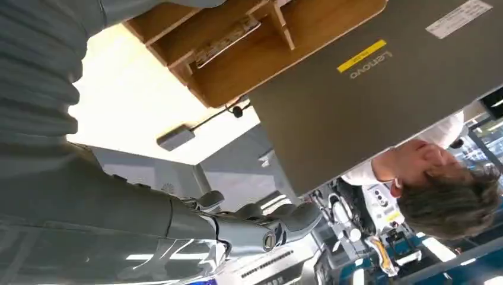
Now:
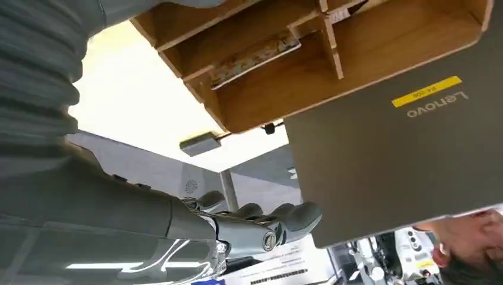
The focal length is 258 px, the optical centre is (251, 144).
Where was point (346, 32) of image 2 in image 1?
[291, 13]
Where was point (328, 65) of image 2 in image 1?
[280, 41]
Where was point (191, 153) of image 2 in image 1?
[168, 148]
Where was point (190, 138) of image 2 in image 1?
[165, 134]
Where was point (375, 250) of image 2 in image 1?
[350, 217]
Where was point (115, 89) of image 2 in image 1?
[91, 93]
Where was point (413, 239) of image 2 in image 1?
[379, 197]
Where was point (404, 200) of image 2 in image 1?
[358, 143]
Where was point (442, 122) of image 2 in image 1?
[376, 77]
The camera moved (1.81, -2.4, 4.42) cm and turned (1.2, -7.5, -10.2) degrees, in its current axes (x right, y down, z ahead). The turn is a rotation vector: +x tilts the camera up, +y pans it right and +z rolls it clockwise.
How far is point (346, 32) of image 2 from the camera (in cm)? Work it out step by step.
In image 1: (291, 13)
Lens distortion: small
Without the rotation = (291, 13) rotated by (-1.2, 7.5, 10.2) degrees = (349, 28)
Disparity in y = 28 − 32 = -4 px, too small to triangulate
Estimated depth ≈ 20.2 cm
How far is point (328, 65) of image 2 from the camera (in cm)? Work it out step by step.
In image 1: (280, 41)
Lens distortion: small
Without the rotation = (280, 41) rotated by (-1.2, 7.5, 10.2) degrees = (332, 54)
Disparity in y = 54 − 65 = -11 px
Pixels from centre = 54 − 144 = -90 px
Depth = (focal length × move down − pixels from centre × move ahead) / disparity = (258 × (-2.4) − (-90) × 4.42) / (-11) = (-619.2 − (-397.8)) / (-11) = -221.4 / (-11) = 20.1 cm
